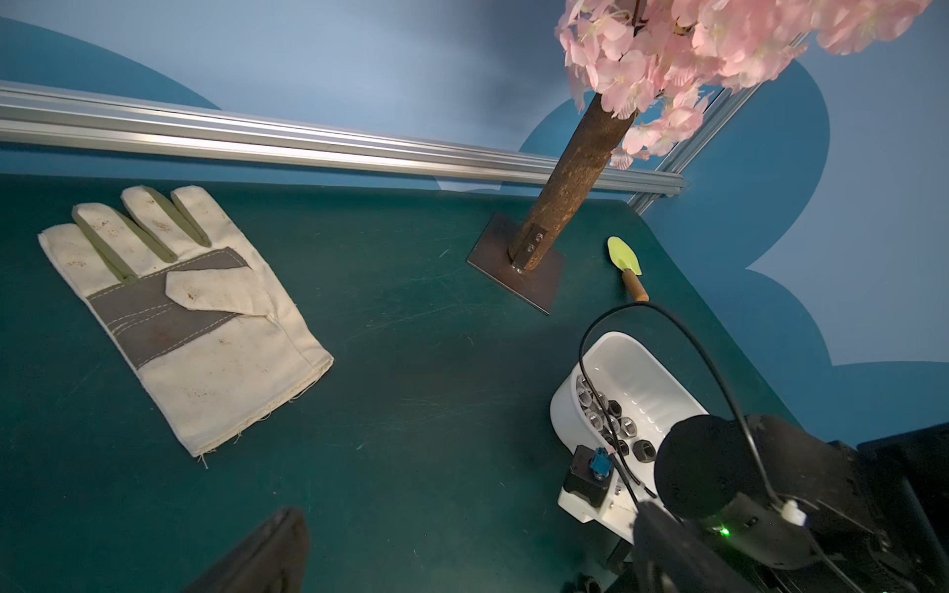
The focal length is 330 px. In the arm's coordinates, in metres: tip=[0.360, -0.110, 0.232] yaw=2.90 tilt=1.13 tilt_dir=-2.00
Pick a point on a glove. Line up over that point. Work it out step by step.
Glove: pixel (186, 297)
Spot straight below the gripper: (367, 548)
Offset right in the image: about -0.189 m
Offset up in the image: about 0.171 m
Image right, in the arm's axes = (cos(yaw), sin(yaw)) = (cos(2.90), sin(2.90)) = (-0.971, 0.239)
Image up, in the arm's axes = (-sin(yaw), cos(yaw)) = (-0.239, -0.971)
Move = offset right * image right + offset up * image up = -0.189 * (-0.971, 0.239) + 0.171 * (-0.239, -0.971) = (0.143, -0.211) m
Target = tip + move = (0.360, -0.110) + (0.143, -0.211) = (0.503, -0.321) m
Length of the move = sqrt(0.143^2 + (-0.211)^2) = 0.255 m
Lined up to begin with (within 0.02 m)? 0.255 >= 0.02, so no
